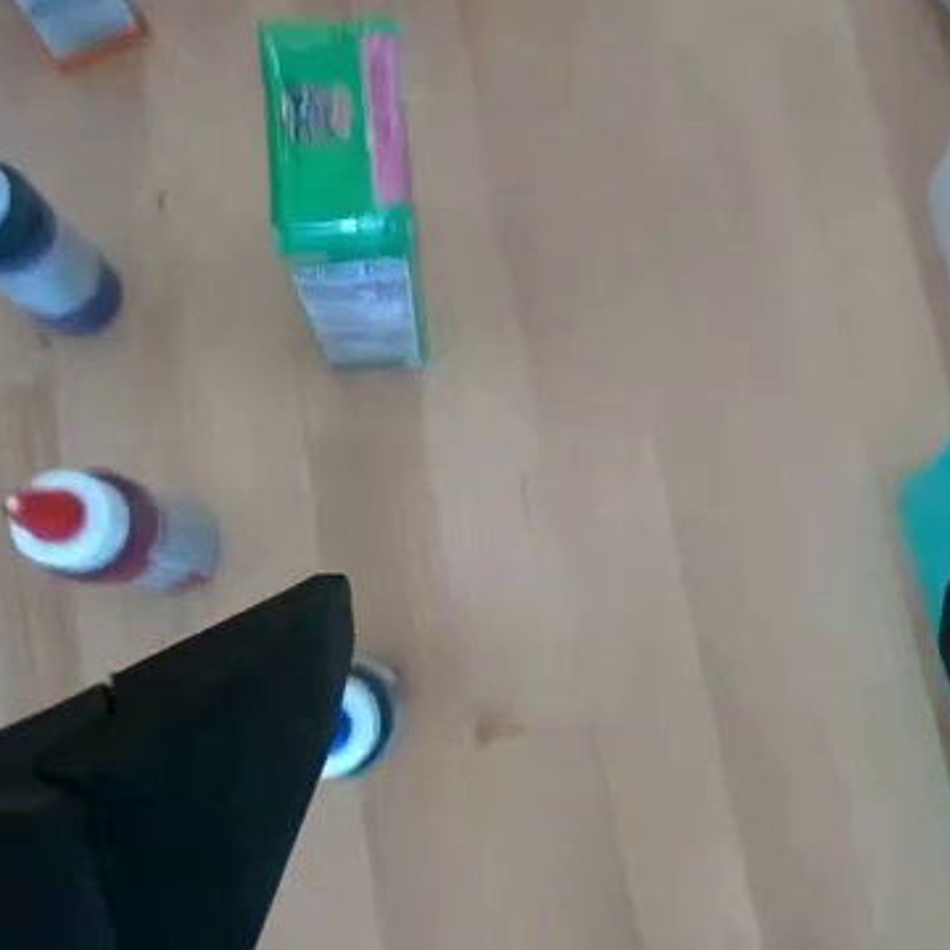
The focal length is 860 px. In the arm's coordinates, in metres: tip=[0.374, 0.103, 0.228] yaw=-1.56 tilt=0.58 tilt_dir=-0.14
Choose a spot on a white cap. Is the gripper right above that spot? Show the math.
White cap: pixel (91, 550)
Where the gripper would land: (548, 641)
Error right in the image ≈ -0.135 m
Error up in the image ≈ 0.023 m
Image right, in the arm's axes = (cos(yaw), sin(yaw)) = (cos(-1.56), sin(-1.56)) = (0.011, -1.000)
Image up, in the arm's axes = (-sin(yaw), cos(yaw)) = (1.000, 0.011)
Move = error right × image right + error up × image up = -0.135 × (0.011, -1.000) + 0.023 × (1.000, 0.011) = (0.022, 0.135) m
Goal = tip + move = (0.374, 0.103) + (0.022, 0.135) = (0.396, 0.238) m
Distance to move = √(0.022² + 0.135²) = 0.137 m
Lined up (within 0.02 m)? 0.137 ≥ 0.02, so no
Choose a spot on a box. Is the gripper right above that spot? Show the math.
Box: pixel (344, 222)
Where the gripper would land: (548, 641)
Error right in the image ≈ -0.066 m
Error up in the image ≈ 0.113 m
Image right, in the arm's axes = (cos(yaw), sin(yaw)) = (cos(-1.56), sin(-1.56)) = (0.011, -1.000)
Image up, in the arm's axes = (-sin(yaw), cos(yaw)) = (1.000, 0.011)
Move = error right × image right + error up × image up = -0.066 × (0.011, -1.000) + 0.113 × (1.000, 0.011) = (0.112, 0.067) m
Goal = tip + move = (0.374, 0.103) + (0.112, 0.067) = (0.486, 0.170) m
Distance to move = √(0.112² + 0.067²) = 0.131 m
Lined up (within 0.02 m)? 0.131 ≥ 0.02, so no
